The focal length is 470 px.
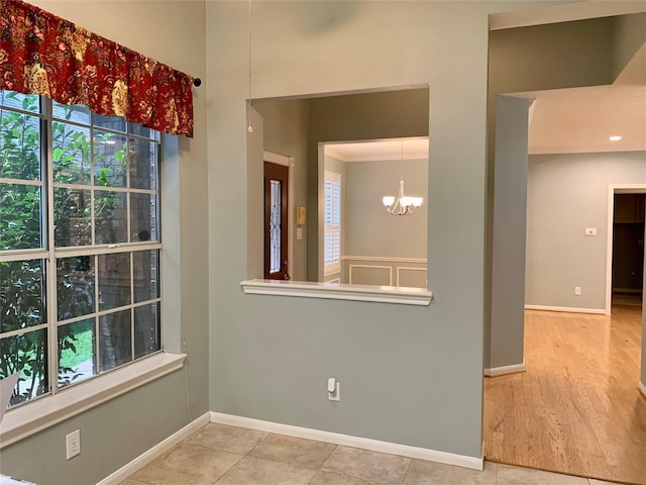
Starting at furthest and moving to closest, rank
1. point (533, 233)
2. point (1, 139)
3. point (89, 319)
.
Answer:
point (533, 233) → point (89, 319) → point (1, 139)

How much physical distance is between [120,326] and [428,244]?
1839 mm

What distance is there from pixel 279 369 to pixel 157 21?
2253 millimetres

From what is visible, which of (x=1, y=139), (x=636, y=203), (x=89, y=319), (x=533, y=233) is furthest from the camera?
(x=636, y=203)

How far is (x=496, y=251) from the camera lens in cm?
440

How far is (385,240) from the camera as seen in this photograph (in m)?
7.66

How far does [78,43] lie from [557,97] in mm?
3900

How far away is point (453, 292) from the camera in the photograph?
2.69 meters

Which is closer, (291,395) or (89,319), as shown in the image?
(89,319)

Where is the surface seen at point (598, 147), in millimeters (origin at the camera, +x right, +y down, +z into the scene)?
(3949, -1370, 6754)

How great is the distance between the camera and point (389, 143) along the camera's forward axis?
22.3 ft

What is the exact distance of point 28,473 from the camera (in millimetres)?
2043

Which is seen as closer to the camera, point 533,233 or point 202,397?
point 202,397

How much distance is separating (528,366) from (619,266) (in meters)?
5.92

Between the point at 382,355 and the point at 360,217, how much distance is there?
16.9 ft

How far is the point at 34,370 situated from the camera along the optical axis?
7.22 feet

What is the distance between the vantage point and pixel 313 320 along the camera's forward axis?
3010 mm

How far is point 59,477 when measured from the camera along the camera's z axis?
218cm

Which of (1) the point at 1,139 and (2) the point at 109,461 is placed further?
(2) the point at 109,461

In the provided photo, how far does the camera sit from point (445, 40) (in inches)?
104

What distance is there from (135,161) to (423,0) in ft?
6.29

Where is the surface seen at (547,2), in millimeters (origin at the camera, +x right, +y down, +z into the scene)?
(1174, -1253, 2459)

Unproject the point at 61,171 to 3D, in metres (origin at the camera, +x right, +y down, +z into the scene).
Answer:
(-1.28, -0.35, 2.29)
